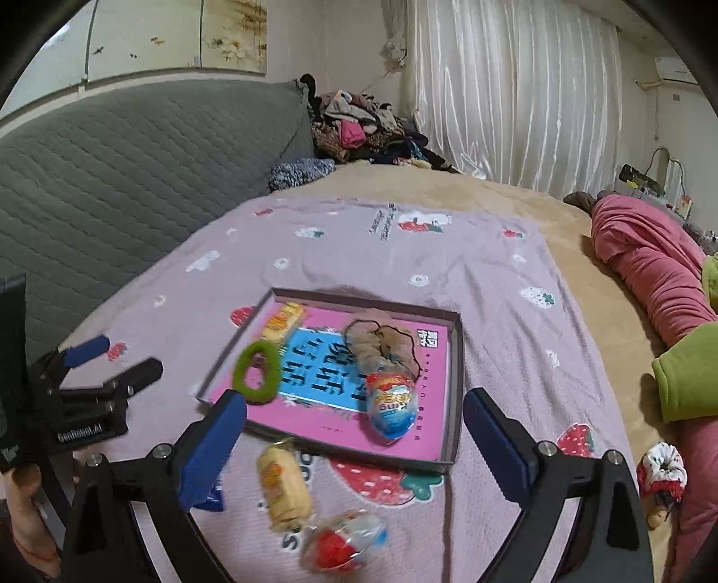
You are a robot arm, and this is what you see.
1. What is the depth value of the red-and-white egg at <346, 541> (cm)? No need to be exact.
15 centimeters.
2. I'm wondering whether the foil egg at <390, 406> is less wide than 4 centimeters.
No.
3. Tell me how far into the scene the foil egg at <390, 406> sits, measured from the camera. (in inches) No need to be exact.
10 inches.
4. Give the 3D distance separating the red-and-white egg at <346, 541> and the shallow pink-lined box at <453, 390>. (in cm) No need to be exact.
22 centimeters.
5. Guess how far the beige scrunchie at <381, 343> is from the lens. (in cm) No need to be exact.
33 centimeters.
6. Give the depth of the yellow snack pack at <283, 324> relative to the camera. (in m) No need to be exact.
0.38 meters.
